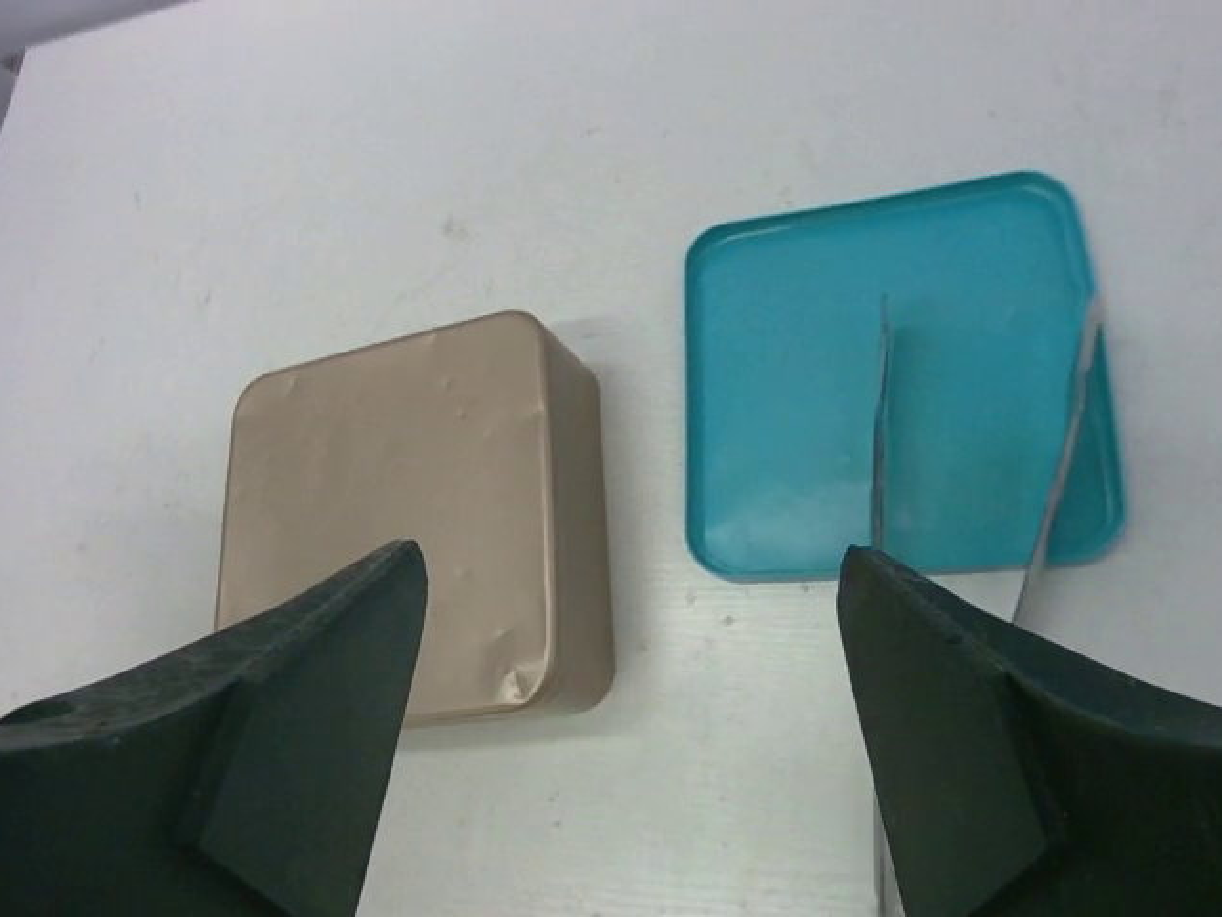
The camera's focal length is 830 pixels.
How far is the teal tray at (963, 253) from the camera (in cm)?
38.0
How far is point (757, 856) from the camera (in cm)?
34.7
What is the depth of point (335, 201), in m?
0.55
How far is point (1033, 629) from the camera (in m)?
0.34
